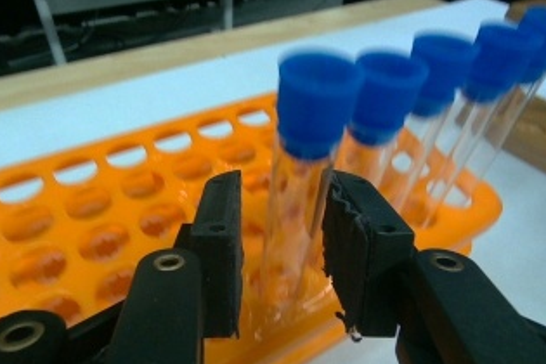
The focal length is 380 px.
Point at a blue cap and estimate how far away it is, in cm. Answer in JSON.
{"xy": [307, 139], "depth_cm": 7.1}
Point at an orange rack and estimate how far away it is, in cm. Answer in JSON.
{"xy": [32, 238], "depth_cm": 13.8}
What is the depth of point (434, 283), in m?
0.063
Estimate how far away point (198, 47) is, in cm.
41.1
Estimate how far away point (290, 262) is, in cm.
9.3
